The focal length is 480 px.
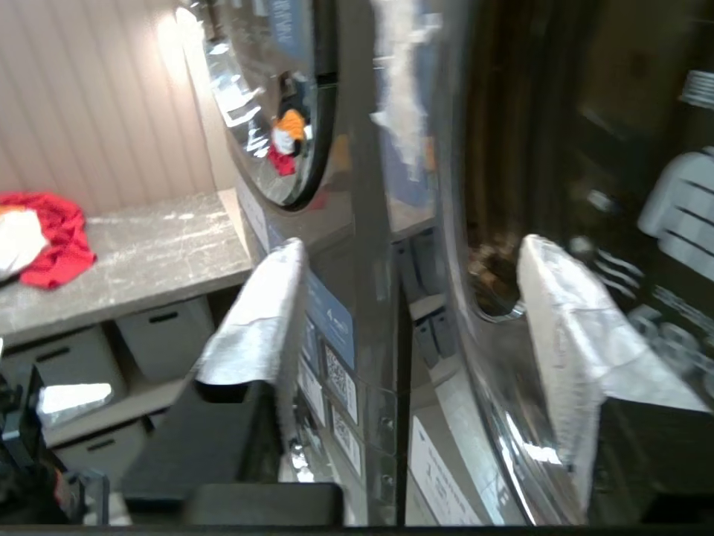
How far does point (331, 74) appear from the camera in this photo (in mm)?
454

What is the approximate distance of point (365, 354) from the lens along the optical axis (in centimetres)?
58.0

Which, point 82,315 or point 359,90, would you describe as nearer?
point 359,90

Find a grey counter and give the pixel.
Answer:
[141,253]

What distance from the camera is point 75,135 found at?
143.4 centimetres

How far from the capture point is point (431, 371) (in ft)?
1.255

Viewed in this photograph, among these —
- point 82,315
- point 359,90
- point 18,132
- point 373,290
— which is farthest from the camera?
point 18,132

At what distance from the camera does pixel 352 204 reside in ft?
1.571

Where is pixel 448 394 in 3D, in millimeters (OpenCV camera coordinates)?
(69, 94, 362)

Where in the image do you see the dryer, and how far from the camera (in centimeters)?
[372,224], 47.4 centimeters

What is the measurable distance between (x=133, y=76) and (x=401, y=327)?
4.216ft

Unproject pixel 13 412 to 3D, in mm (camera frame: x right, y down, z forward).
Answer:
(-356, 150, 512)

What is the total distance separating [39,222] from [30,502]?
3.405 ft

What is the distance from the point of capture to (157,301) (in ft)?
4.066

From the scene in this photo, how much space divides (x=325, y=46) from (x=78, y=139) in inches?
50.80

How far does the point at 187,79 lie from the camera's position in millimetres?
1480

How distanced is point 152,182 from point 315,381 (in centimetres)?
108.6

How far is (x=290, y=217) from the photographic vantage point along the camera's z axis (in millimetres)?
646

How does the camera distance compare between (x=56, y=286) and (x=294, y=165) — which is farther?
(x=56, y=286)
